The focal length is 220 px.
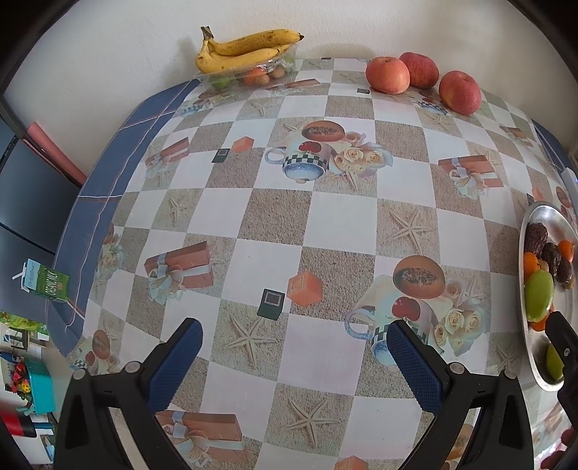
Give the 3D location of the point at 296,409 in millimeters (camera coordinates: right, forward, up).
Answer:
(4, 151, -128)

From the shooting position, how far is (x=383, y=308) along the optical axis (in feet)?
0.551

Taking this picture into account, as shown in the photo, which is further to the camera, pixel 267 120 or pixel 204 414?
pixel 267 120

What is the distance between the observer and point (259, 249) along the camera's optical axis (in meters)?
0.205

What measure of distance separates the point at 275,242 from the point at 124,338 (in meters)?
0.217

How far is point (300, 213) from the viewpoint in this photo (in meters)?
0.211

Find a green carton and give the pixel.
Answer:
[47, 282]

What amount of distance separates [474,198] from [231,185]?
28.1 centimetres

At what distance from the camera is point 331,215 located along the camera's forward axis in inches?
8.08

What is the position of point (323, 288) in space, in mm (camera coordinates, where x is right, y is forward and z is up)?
(26, 183, -29)

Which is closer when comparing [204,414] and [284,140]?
[204,414]

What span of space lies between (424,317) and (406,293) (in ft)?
0.090

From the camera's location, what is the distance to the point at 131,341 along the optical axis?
0.194 m

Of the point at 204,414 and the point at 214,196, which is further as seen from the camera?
the point at 214,196

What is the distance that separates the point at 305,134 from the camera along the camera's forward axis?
0.244m

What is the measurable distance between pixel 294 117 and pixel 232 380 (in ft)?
1.026

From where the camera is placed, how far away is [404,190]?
0.660ft

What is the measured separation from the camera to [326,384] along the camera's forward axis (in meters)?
0.155
